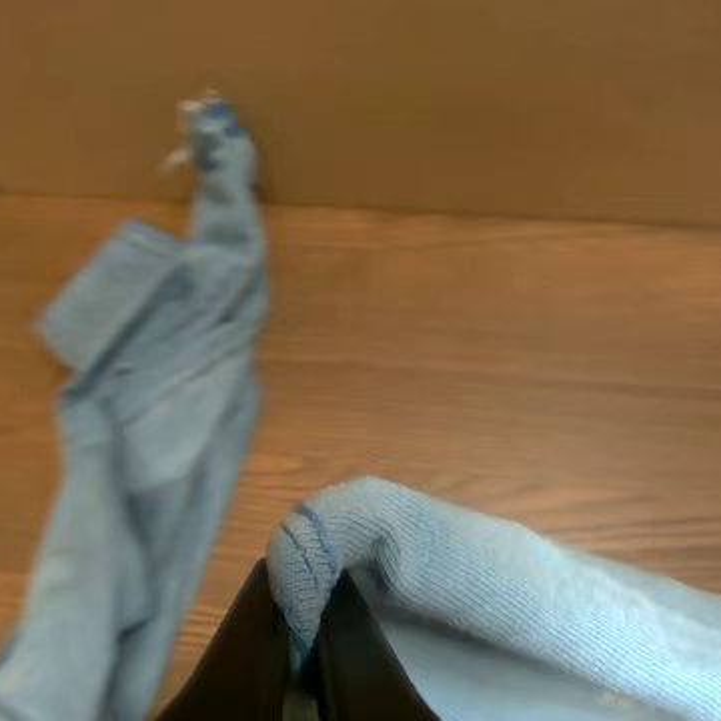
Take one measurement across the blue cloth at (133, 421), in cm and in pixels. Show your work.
Physical size ≈ 15.4 cm
Opposite edges: (58, 404), (248, 447)
Size in pixels = √((248 − 58)² + (447 − 404)²) = 195 px
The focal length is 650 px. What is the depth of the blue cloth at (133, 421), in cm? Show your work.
Distance from the camera = focal length × physical size / size in pixels = 650 × 15.4 / 195 = 51.3 cm
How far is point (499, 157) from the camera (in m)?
0.54
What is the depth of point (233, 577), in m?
0.49
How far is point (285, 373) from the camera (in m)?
0.56
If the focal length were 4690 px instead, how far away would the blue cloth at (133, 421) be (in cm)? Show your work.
Distance from the camera = focal length × physical size / size in pixels = 4690 × 15.4 / 195 = 370.4 cm
